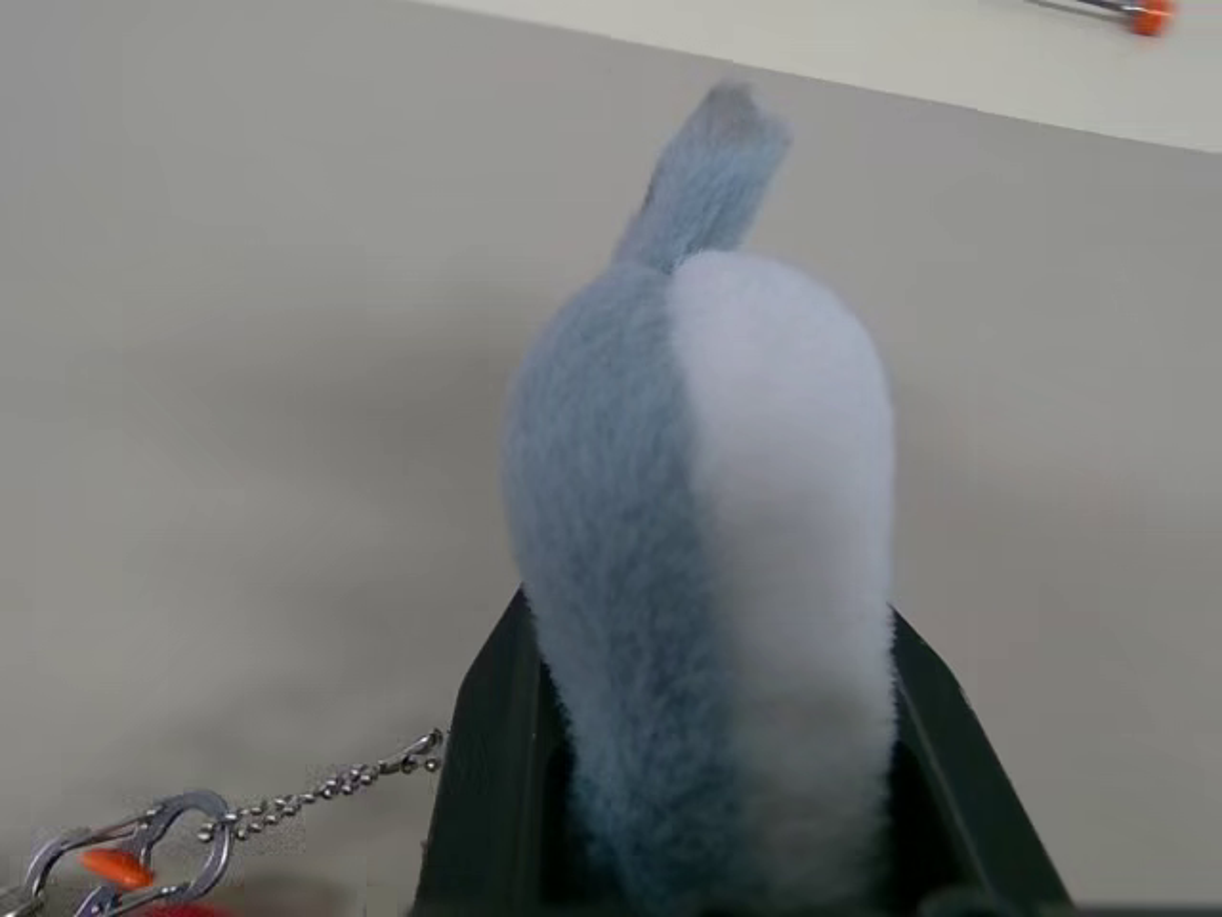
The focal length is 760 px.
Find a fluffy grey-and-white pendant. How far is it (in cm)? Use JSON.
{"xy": [705, 516], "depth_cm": 5.8}
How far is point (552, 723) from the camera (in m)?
0.07
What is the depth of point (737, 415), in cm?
5.9
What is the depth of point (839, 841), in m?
0.06
